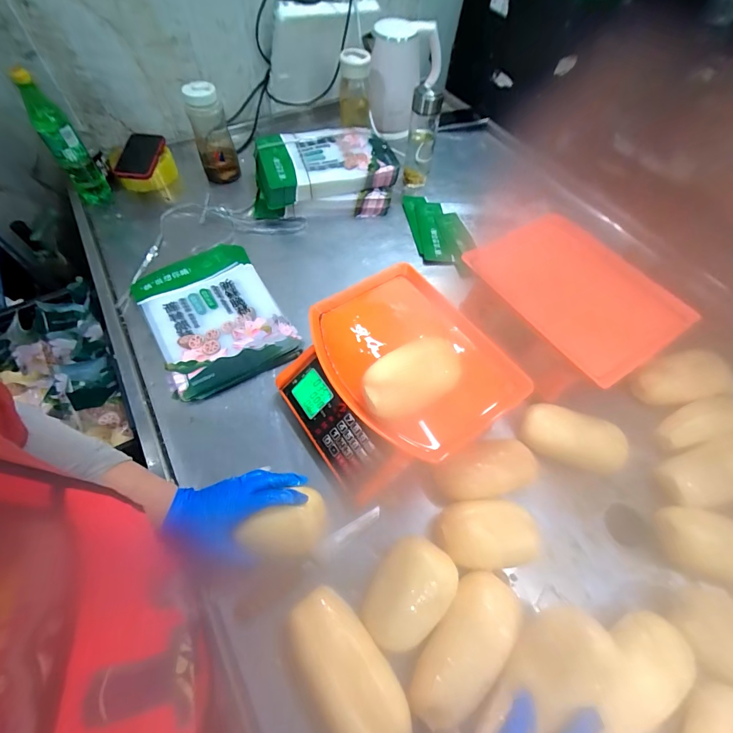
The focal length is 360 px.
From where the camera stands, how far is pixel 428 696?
1.239ft

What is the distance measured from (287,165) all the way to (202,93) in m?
0.199

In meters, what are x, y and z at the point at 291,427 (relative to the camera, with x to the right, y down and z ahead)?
(-0.120, 0.098, 0.574)

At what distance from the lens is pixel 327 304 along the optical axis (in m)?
0.532

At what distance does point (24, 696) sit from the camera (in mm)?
159

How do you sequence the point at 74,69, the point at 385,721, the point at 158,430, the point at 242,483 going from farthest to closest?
the point at 74,69, the point at 158,430, the point at 242,483, the point at 385,721

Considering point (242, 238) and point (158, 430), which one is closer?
point (158, 430)

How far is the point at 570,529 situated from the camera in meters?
0.491

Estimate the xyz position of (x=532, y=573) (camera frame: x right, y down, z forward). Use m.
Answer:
(0.222, 0.277, 0.477)

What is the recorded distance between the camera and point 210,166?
847mm

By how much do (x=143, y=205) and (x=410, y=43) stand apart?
717 millimetres

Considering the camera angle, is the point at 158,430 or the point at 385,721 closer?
the point at 385,721

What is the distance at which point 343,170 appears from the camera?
799 millimetres

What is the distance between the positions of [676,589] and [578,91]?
121.3 cm

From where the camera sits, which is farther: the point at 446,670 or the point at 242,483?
the point at 242,483

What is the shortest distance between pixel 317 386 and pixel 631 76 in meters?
1.262

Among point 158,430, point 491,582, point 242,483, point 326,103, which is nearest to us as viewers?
point 491,582

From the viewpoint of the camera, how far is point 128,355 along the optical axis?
61.2cm

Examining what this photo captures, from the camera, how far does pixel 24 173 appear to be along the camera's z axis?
0.794 metres

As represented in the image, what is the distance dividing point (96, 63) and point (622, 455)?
1196 mm

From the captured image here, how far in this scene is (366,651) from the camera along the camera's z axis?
396 millimetres

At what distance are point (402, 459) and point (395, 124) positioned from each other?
93.3 cm

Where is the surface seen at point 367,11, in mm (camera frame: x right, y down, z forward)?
(2, -839, 843)
